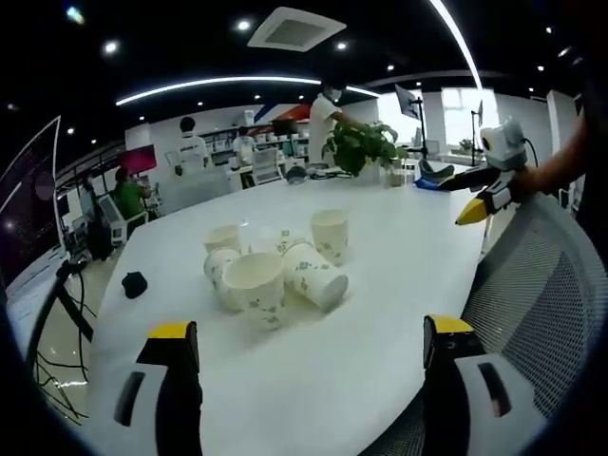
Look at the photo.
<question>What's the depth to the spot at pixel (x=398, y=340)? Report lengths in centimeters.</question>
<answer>About 18.9 centimeters</answer>
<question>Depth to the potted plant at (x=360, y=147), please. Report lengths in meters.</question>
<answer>About 0.774 meters</answer>
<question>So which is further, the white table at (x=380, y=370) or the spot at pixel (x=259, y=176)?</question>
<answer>The spot at pixel (x=259, y=176)</answer>
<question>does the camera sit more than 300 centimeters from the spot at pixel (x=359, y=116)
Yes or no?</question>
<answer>Yes</answer>
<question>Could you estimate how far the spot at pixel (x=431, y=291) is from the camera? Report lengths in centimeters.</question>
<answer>About 24.7 centimeters</answer>
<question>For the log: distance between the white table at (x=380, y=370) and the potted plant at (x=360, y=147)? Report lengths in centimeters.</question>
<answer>About 79.3 centimeters</answer>
